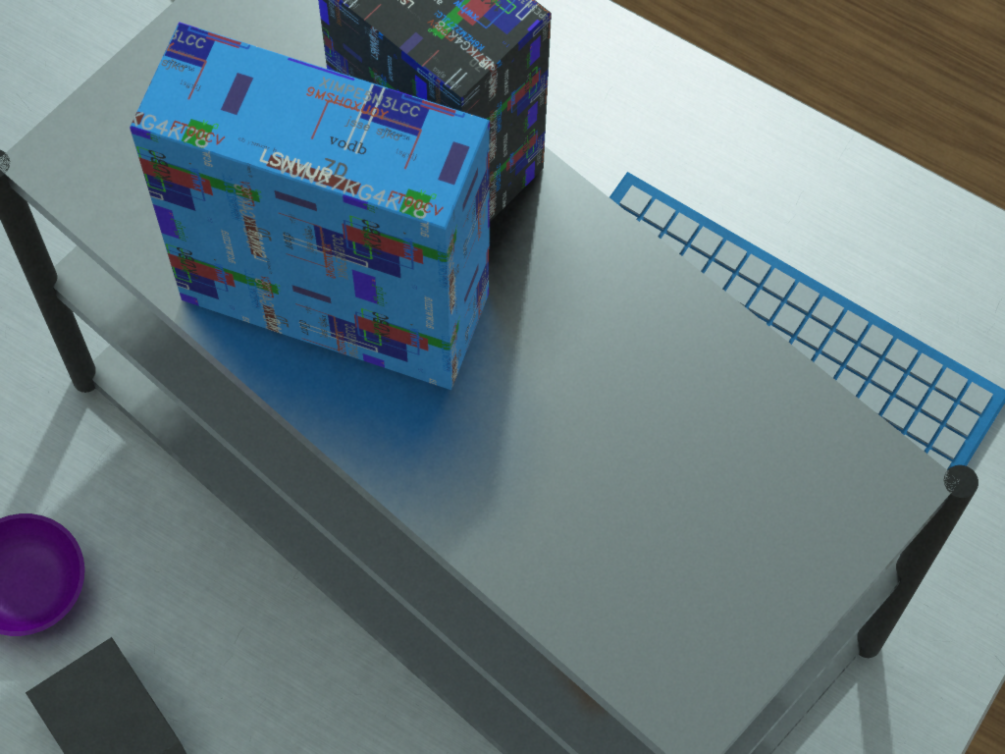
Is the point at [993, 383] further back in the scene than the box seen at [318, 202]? yes
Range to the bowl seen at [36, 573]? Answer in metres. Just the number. 1.50
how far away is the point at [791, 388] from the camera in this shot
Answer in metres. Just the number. 1.21
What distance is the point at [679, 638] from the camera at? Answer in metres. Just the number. 1.16
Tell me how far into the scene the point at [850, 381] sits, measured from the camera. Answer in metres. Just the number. 1.54
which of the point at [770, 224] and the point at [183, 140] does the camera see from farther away point at [770, 224]
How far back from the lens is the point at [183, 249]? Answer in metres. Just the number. 1.16
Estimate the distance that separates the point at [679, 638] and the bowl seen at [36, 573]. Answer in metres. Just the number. 0.51
